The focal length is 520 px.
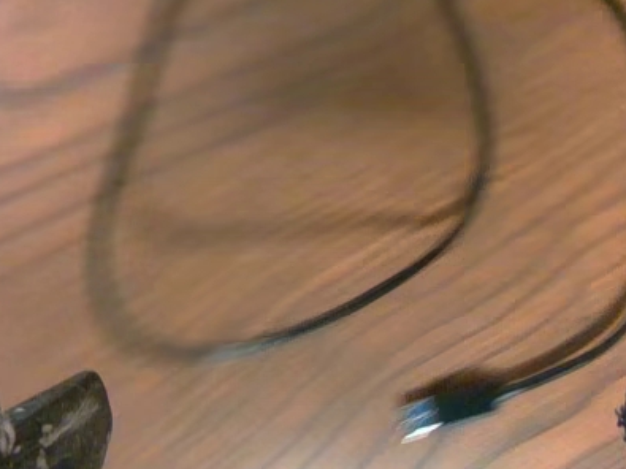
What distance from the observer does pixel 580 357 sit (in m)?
0.21

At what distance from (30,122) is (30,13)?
0.05m

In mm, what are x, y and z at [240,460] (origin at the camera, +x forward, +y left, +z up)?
(227, 31, -99)

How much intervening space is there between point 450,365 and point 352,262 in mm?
63

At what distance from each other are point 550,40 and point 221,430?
0.23 meters

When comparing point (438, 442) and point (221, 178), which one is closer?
point (438, 442)

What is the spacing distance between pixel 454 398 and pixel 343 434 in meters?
0.05

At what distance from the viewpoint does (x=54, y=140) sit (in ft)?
0.82

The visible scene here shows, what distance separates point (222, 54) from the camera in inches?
9.67

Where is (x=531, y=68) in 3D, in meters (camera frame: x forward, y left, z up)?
(0.229, -0.101, 0.076)

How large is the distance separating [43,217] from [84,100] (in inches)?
2.27

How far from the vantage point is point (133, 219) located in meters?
0.24

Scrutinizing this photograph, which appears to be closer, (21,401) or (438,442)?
(438,442)

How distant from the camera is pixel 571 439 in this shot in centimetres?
21.2

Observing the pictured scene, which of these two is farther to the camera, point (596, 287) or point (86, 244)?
point (86, 244)

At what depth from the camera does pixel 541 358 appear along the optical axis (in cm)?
21.7

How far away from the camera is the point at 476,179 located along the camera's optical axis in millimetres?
227

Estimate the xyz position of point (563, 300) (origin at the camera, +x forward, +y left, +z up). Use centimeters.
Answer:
(21.8, -11.1, -2.9)

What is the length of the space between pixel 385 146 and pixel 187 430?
0.15 meters

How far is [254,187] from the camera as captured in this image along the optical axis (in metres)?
0.24

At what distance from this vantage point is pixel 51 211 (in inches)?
9.74
